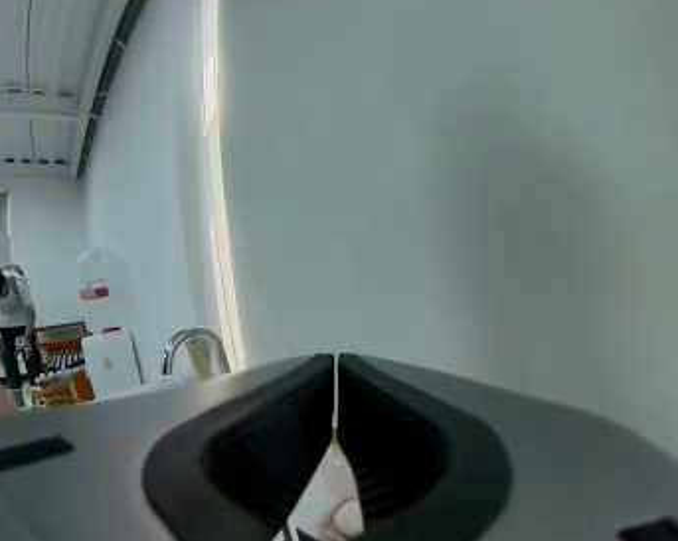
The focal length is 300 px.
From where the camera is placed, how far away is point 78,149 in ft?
8.517

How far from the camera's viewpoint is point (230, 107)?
89.2 centimetres

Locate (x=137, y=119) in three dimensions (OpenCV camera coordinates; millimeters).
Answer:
(-1020, -706, 1186)

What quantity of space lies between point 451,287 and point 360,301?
0.699 ft

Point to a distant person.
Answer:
(4, 307)

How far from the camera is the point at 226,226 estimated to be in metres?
0.967

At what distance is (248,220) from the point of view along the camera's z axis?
2.961ft

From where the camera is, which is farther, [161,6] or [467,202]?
[161,6]

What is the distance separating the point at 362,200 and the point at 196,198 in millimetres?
591

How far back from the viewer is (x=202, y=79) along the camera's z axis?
899 millimetres

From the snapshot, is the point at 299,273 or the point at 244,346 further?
the point at 244,346

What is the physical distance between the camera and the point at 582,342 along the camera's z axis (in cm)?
41.3

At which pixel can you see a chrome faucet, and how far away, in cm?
(192, 332), 61.6 cm

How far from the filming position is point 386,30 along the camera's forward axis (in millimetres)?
507

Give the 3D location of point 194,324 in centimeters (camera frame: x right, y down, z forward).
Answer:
(-45.7, 18.7, 92.3)

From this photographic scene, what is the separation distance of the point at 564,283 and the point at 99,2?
8.721 ft

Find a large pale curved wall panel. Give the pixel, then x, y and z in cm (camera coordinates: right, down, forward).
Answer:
[548,89], at (34.4, -27.1, 36.4)

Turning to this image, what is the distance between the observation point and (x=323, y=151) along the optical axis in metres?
0.673

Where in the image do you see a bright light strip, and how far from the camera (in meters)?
(216, 149), 0.943 meters

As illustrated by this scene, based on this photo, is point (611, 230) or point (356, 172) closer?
point (611, 230)

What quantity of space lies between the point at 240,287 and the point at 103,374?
1315 mm
